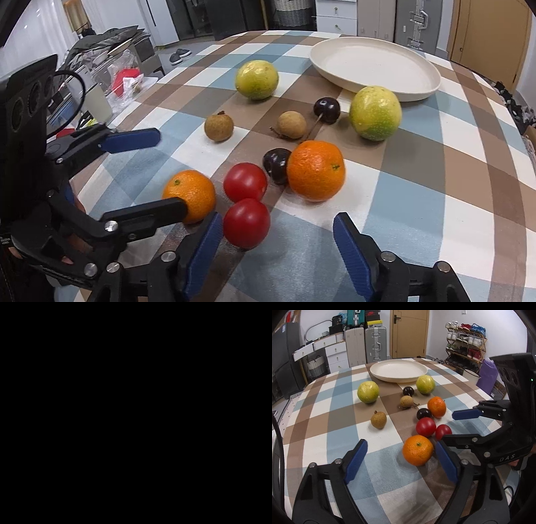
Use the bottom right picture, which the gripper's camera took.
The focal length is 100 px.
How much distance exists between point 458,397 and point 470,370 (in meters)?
1.35

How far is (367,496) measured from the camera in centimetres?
9.3

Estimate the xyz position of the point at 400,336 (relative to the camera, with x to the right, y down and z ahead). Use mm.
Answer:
(-19, -1668, 1733)

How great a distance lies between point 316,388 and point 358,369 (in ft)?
0.64

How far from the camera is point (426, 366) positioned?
0.44m

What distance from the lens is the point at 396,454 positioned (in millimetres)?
141

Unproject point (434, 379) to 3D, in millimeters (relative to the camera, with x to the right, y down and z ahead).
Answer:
(115, -115, 325)

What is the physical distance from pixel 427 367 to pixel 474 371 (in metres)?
1.22

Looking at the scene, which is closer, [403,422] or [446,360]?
[403,422]

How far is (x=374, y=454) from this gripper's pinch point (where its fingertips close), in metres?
0.05

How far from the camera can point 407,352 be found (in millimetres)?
2085

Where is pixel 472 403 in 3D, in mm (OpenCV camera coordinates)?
(210, -29, 245)

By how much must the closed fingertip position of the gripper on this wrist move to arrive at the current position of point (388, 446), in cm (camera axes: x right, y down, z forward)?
(-2.0, 1.8, 1.9)

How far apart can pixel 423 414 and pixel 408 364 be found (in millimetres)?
297

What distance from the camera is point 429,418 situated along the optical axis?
15.7 centimetres

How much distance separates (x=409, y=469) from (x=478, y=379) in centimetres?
149.1

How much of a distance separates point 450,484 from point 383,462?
103mm

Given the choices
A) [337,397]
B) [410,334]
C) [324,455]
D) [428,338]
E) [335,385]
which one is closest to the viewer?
[324,455]

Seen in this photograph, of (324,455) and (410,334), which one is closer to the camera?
(324,455)

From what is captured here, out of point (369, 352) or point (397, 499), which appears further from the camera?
point (369, 352)

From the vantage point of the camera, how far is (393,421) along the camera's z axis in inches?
7.36

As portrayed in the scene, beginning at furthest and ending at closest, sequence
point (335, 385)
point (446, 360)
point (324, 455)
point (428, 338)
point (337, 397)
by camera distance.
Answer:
point (428, 338), point (446, 360), point (335, 385), point (337, 397), point (324, 455)

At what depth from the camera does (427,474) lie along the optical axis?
119 mm

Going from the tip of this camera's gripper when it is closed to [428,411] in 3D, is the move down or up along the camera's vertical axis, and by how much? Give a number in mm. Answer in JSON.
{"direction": "up", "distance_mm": 37}

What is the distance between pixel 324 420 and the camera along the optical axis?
6.97 inches

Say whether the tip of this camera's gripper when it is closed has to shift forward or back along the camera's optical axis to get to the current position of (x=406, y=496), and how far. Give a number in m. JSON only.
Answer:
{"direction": "back", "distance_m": 0.033}

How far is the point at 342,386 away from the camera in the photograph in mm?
279
